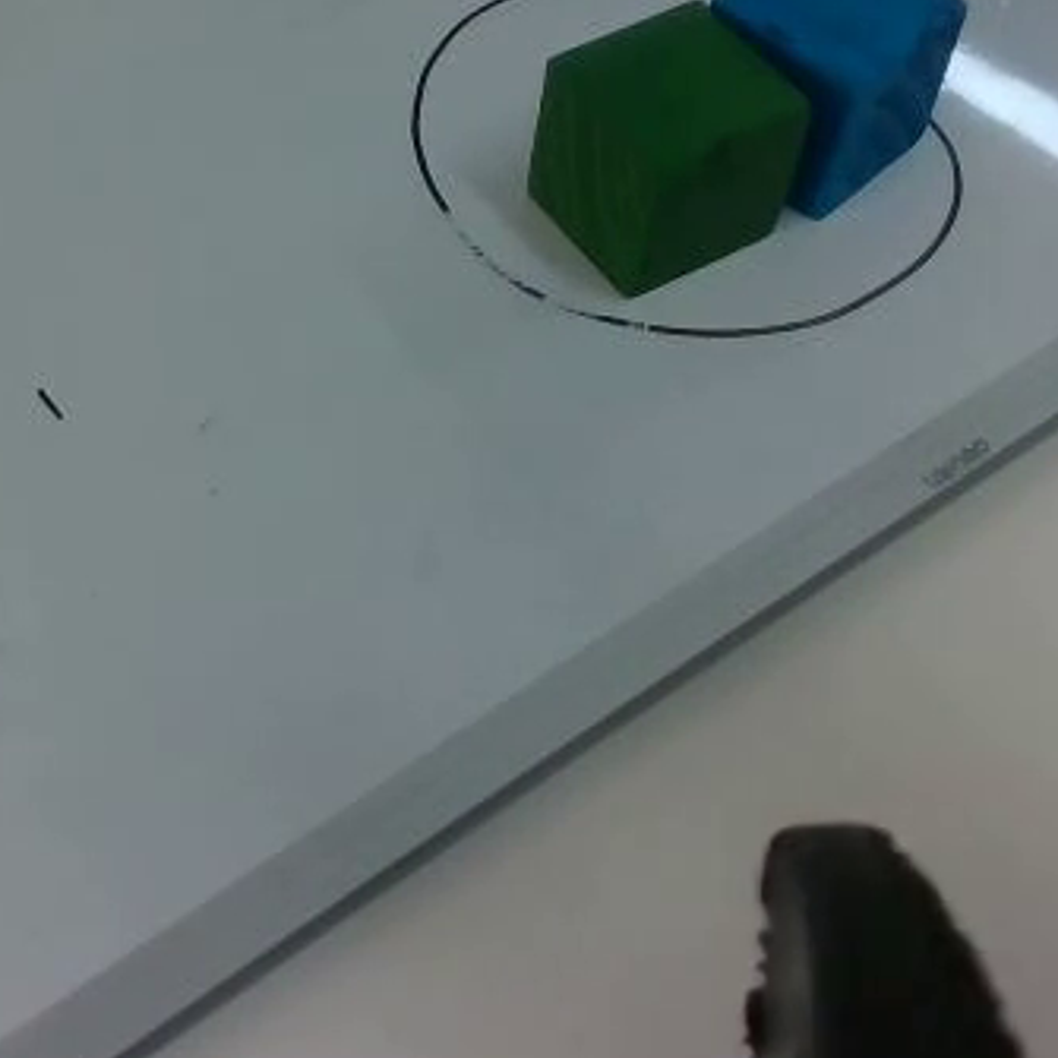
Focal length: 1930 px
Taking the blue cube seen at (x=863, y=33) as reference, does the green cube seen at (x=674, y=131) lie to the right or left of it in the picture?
left
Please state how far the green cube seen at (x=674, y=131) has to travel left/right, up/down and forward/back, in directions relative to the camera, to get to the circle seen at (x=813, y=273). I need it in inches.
right 1.8 inches, down 1.3 inches, forward 1.5 inches
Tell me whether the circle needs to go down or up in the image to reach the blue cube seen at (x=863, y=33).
up
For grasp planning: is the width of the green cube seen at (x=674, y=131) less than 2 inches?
nope
